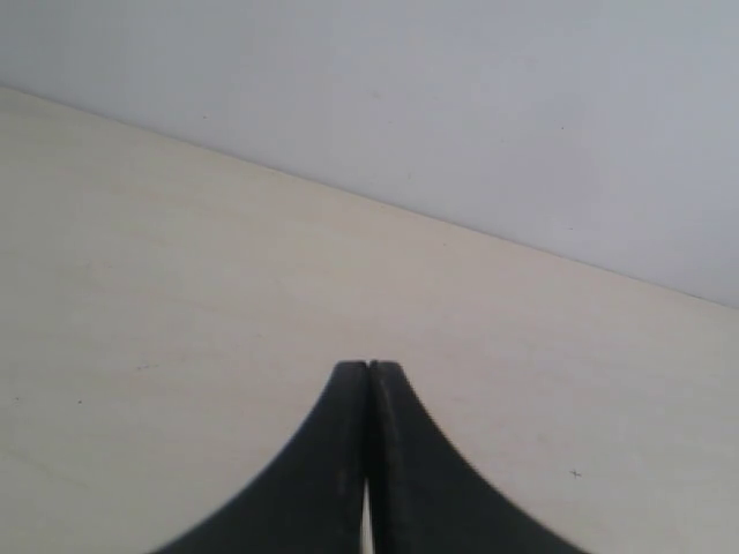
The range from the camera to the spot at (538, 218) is 30.4 inches.
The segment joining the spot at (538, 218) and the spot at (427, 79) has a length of 10.2 inches.
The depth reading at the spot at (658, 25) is 25.0 inches.
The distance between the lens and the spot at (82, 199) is 19.1 inches.
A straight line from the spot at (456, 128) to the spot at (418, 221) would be 4.8 inches long.
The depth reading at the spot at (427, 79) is 25.2 inches.
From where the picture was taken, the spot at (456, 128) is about 26.7 inches away.
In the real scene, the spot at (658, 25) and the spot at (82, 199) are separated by 24.3 inches, point to point.
